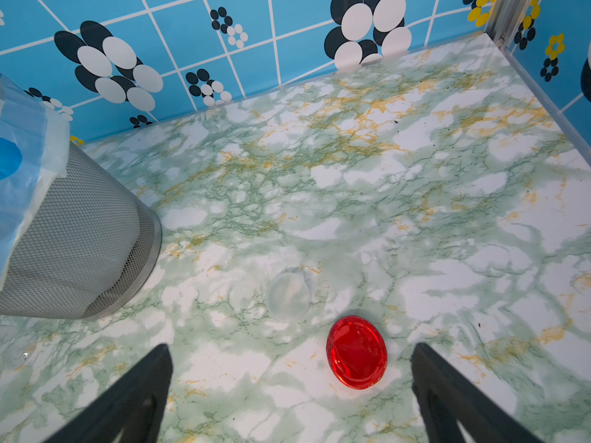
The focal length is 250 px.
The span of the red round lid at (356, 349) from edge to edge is 6.0 cm.
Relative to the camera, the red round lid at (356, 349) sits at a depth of 26.0 cm.
